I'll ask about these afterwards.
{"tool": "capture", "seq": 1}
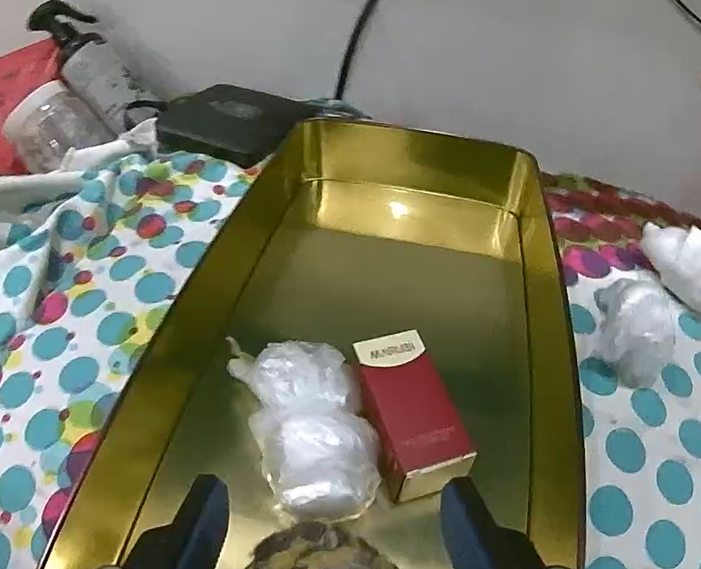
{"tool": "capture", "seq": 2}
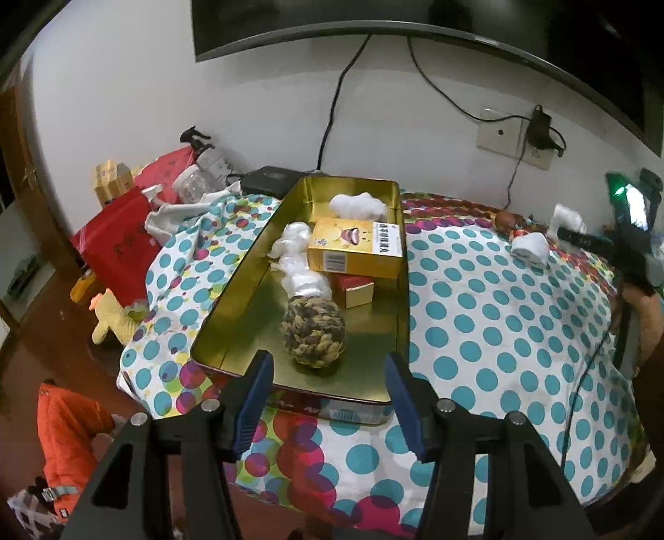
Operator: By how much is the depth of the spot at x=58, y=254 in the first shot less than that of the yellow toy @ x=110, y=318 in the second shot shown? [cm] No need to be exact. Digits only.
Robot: 8
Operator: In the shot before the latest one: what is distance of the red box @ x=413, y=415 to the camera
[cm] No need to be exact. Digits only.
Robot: 17
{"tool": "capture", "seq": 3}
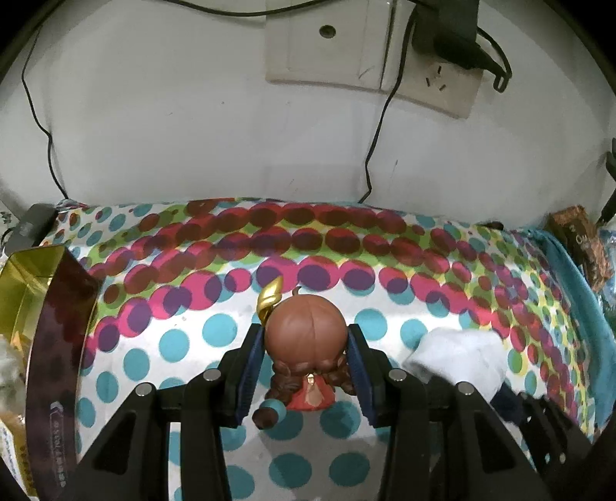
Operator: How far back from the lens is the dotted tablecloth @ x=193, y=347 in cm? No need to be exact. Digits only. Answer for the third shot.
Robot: 14
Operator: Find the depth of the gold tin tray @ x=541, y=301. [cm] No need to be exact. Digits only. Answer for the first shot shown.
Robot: 22
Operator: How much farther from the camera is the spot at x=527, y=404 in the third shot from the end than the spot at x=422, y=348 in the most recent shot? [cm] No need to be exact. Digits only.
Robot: 8
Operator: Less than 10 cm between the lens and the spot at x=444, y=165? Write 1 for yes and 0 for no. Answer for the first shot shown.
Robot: 0
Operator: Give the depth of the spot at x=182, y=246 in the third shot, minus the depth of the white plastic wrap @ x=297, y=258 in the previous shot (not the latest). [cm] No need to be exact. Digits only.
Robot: -7
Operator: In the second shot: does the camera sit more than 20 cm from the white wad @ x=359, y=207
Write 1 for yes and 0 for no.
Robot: 1
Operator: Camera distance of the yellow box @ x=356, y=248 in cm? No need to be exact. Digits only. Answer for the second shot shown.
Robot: 22
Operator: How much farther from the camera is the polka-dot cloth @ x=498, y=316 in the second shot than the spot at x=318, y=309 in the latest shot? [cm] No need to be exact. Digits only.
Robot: 13
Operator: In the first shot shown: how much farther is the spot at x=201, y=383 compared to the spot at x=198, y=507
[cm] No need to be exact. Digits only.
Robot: 12
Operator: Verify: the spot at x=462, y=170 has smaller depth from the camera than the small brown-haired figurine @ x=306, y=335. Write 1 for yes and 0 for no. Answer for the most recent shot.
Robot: 0
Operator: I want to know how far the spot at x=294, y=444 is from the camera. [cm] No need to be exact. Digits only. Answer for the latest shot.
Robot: 11
